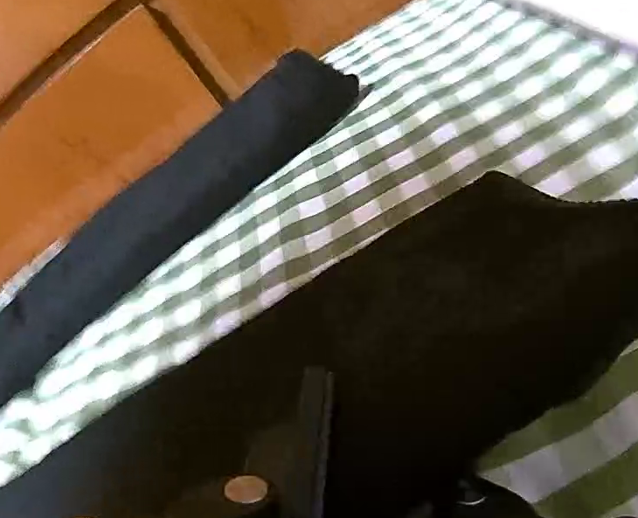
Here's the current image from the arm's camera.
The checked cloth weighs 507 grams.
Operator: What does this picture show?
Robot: It shows black fabric lying on a green and white checked cloth beside an orange-brown surface, seen from a gripper's camera.
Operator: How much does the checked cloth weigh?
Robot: 507 grams
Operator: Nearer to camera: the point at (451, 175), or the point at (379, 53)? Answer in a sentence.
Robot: The point at (451, 175) and the point at (379, 53) differ in depth, and the closer of them is the point at (451, 175).
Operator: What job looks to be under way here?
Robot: It looks like black fabric or clothing is being handled, perhaps to fold or arrange it.
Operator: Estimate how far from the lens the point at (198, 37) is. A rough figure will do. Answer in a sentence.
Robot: Looking through the camera, the point at (198, 37) is about 0.48 meters away.
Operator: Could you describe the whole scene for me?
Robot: Two pieces of black fabric lie on a green and white checked cloth, one of them long and narrow and the other spread wider. An orange-brown surface with dark lines is in the upper left corner. Dark parts that look like the gripper, including a round copper-coloured spot, show at the bottom.
